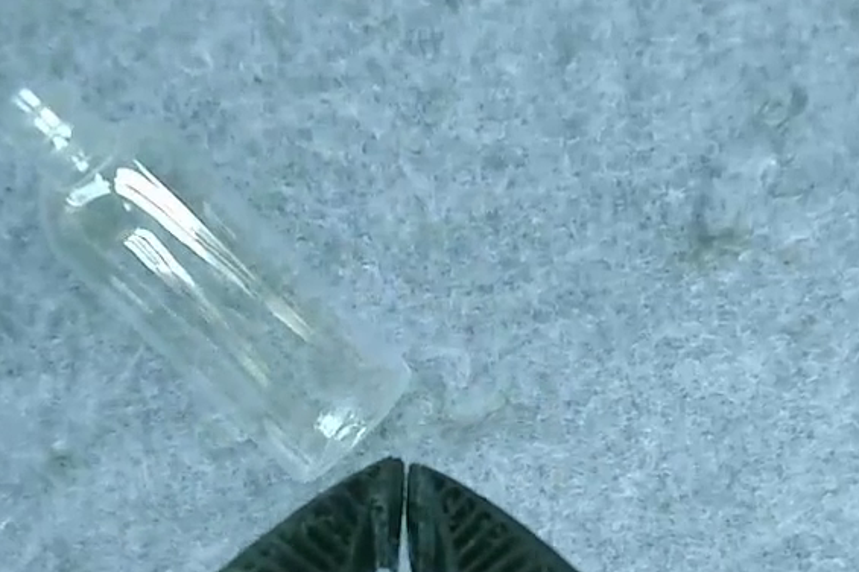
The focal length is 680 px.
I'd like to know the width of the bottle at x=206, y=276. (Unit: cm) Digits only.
4.8
